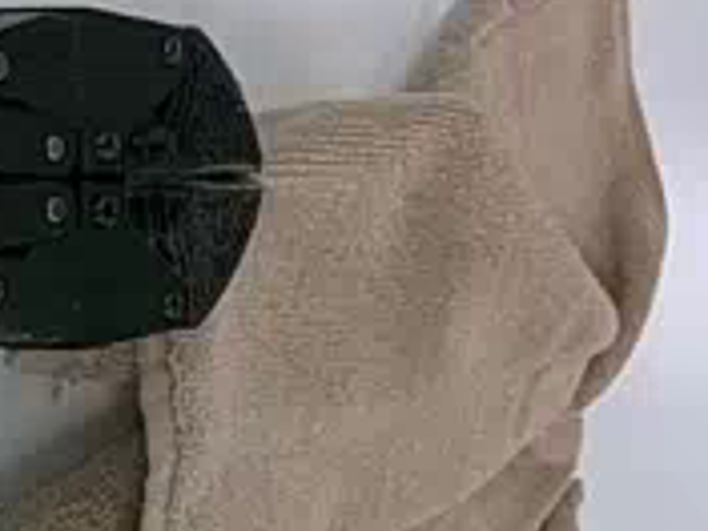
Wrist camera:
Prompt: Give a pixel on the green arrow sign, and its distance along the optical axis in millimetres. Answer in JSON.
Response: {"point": null, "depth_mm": null}

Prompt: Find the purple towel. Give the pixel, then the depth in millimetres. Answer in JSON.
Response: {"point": null, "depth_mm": null}

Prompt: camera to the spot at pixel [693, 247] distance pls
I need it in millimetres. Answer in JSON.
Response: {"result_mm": 489}

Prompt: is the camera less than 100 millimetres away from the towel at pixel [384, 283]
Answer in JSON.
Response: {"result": false}

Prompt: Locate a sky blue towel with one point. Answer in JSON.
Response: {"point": null}

